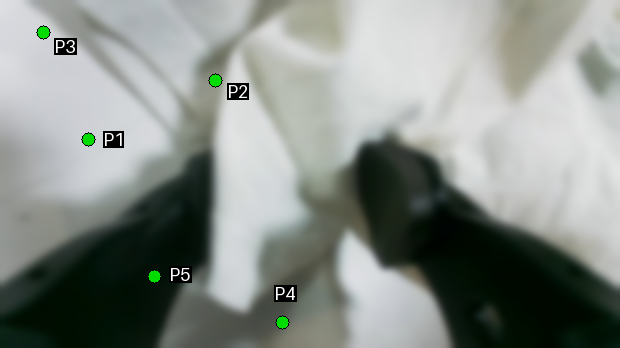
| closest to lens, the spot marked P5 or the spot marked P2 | The spot marked P5. |
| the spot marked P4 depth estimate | 4.4 in. |
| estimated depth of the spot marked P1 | 4.1 in. |
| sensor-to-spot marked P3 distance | 4.2 in. |
